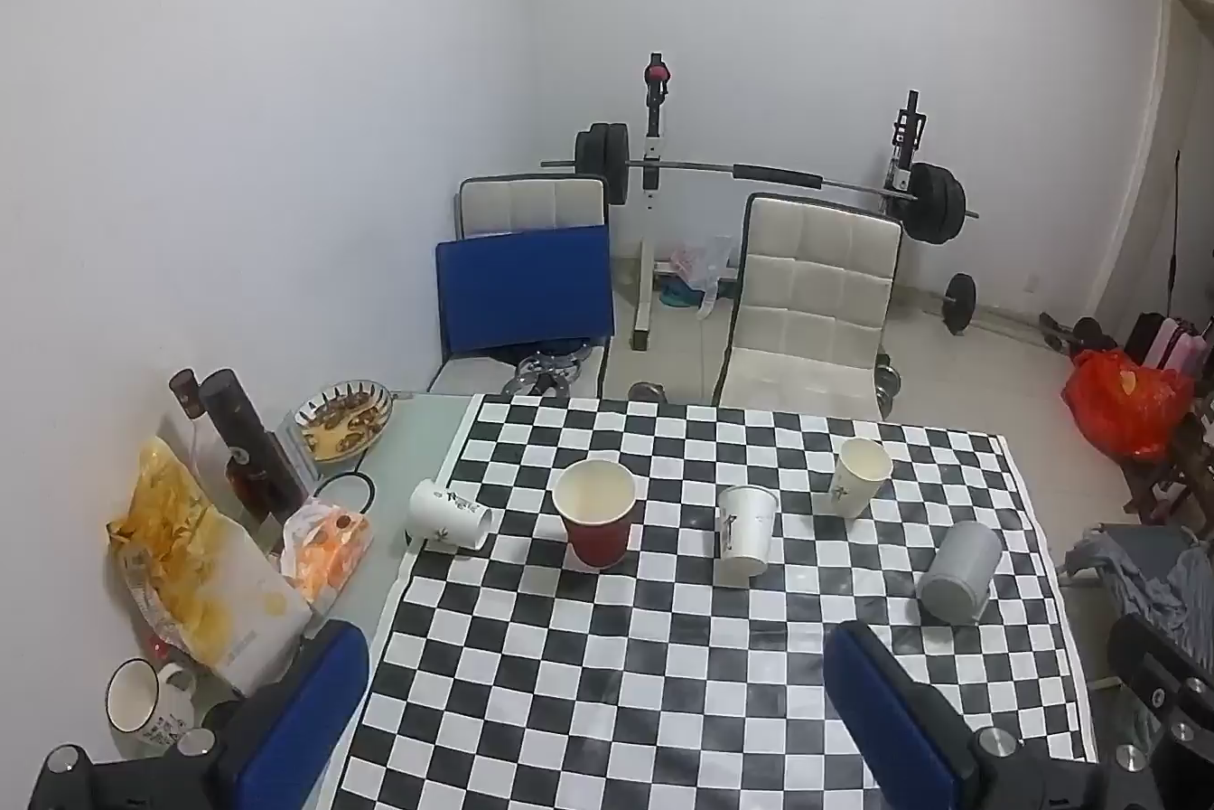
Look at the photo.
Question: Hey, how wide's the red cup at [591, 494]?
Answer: 3.0 inches

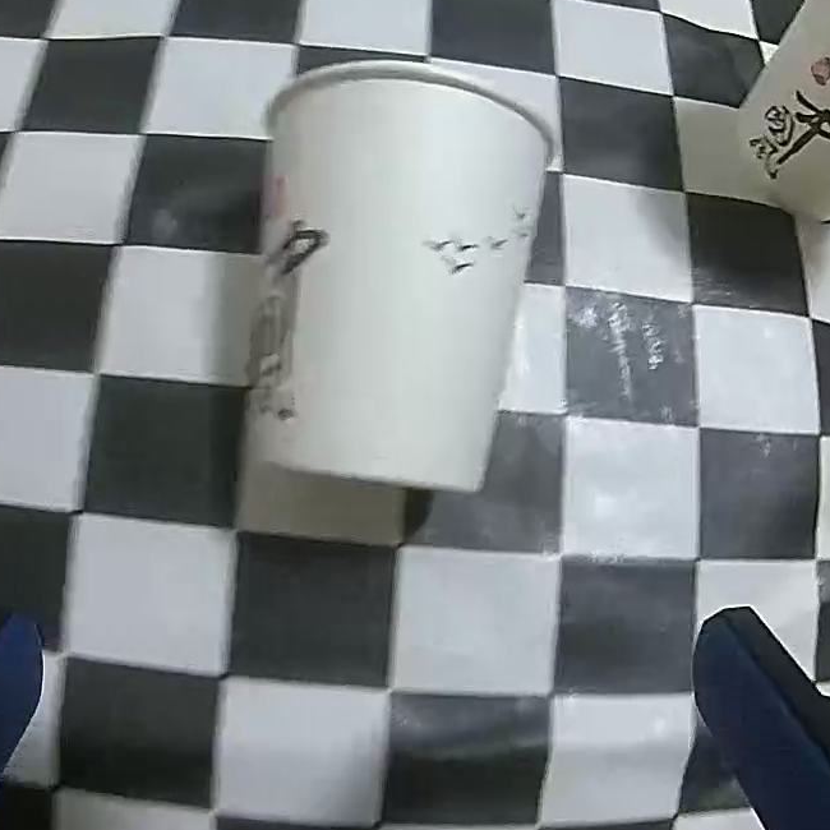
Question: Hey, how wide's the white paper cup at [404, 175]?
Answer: 2.3 inches

